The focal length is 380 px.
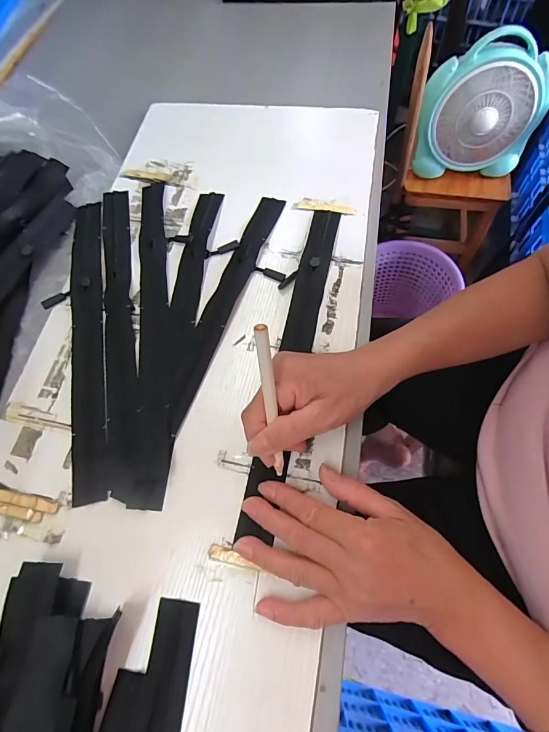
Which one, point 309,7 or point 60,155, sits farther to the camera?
point 309,7

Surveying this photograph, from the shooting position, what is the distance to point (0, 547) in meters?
0.309

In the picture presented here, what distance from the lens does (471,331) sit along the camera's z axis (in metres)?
0.332

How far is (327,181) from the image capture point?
649mm

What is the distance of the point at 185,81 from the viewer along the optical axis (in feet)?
2.945

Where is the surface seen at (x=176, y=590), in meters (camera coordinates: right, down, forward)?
(-0.074, 0.170, 0.289)

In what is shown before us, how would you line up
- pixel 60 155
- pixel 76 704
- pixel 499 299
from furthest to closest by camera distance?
pixel 60 155
pixel 499 299
pixel 76 704

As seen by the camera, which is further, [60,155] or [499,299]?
[60,155]

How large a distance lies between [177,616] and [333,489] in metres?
0.148

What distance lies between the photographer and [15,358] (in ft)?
1.291

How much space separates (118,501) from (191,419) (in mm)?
88

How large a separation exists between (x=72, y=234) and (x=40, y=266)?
0.170 ft

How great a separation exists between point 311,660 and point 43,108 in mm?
619

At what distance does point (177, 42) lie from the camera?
79.2cm

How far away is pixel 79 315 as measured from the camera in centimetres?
39.5

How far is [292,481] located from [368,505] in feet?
0.209

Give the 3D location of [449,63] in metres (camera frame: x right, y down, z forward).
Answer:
(0.313, -0.542, 0.684)

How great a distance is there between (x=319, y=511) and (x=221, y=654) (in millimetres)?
121

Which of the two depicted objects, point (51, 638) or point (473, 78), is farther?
point (473, 78)

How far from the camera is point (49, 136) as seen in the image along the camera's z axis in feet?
1.584

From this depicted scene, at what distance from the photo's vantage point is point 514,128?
751mm

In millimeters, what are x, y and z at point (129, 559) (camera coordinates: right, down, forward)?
(-114, 152, 300)

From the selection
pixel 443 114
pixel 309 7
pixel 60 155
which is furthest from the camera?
pixel 443 114
